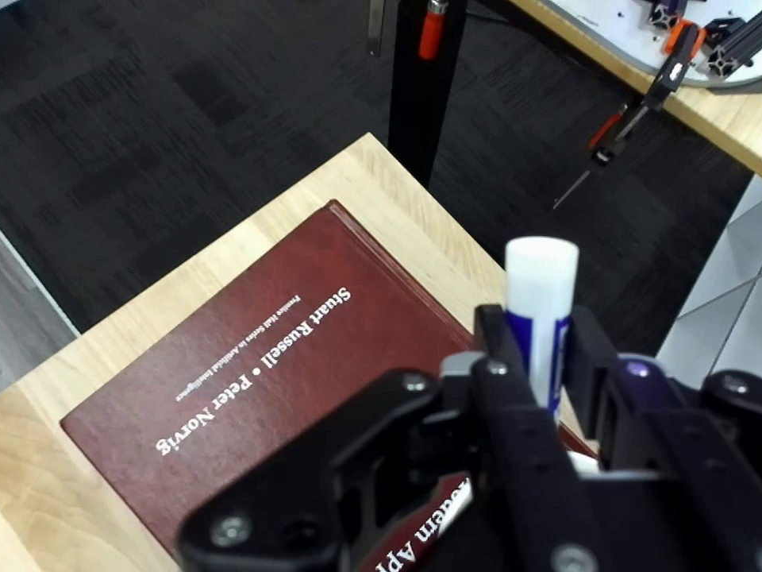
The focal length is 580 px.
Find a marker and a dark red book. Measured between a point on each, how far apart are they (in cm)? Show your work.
Marker: pixel (540, 257), depth: about 15.7 cm
Dark red book: pixel (325, 318), depth: about 34.2 cm
Difference in the image plane: about 9.5 cm
Depth difference = 34.2 - 15.7 = 18.5 cm
Distance = sqrt(difference in the image plane^2 + depth difference^2) = sqrt(9.5^2 + 18.5^2) = 20.8 cm
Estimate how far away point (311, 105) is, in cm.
141.7
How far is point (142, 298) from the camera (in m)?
0.371
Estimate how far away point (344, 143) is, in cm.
139.5
